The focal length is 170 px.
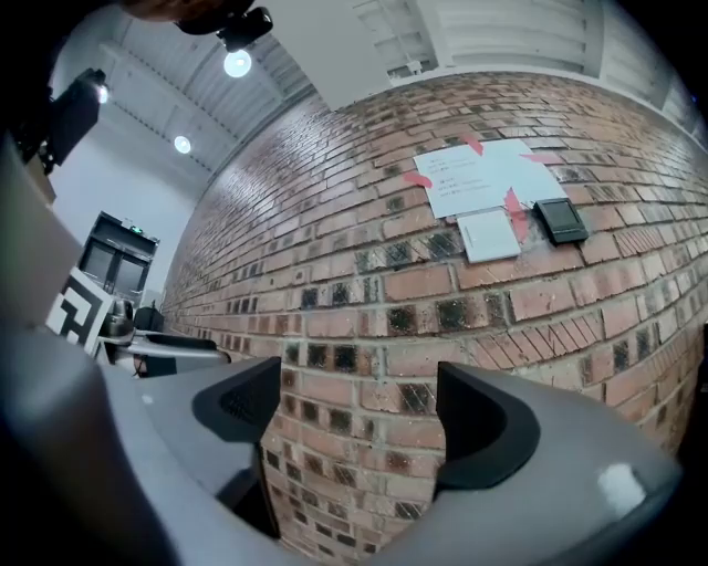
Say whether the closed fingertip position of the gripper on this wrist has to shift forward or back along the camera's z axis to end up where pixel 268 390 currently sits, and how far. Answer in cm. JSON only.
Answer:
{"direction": "back", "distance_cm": 4.0}

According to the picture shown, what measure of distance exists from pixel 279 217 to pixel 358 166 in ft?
1.060

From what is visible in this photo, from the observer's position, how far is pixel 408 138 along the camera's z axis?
0.390m

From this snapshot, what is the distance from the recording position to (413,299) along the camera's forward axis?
0.264m

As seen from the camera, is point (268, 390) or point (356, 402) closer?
point (268, 390)

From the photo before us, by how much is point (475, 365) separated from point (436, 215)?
0.859ft

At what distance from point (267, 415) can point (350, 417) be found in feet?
0.823

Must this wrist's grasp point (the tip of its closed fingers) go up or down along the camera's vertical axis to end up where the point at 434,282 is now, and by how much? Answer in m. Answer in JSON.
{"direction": "up", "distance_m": 0.050}

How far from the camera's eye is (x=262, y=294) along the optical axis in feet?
1.487

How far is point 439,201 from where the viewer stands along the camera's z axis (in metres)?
0.292

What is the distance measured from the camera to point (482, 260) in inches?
8.94

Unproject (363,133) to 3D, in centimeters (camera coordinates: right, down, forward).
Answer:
(2.8, -54.6, 50.1)

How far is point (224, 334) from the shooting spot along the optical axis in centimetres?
50.7

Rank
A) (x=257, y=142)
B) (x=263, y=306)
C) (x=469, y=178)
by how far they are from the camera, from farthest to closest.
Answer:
(x=257, y=142)
(x=263, y=306)
(x=469, y=178)

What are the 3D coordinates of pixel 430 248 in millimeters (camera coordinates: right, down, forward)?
(131, -57, 275)

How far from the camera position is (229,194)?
1.200 meters

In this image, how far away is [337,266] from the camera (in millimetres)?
355

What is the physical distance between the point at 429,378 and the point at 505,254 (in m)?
0.224

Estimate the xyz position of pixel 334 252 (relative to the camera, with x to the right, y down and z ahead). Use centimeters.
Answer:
(-4.8, -6.4, 37.4)

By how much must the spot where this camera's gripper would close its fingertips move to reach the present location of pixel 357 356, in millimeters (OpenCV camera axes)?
(11, 78, 169)

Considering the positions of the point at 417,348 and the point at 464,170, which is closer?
the point at 417,348

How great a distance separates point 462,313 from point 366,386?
192mm

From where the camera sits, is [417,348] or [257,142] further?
[257,142]

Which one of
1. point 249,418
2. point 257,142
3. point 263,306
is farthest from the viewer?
point 257,142

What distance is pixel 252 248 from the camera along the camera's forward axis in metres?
0.574

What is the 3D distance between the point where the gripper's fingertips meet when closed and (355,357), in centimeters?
18.8

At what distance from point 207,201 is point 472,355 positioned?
3.505m
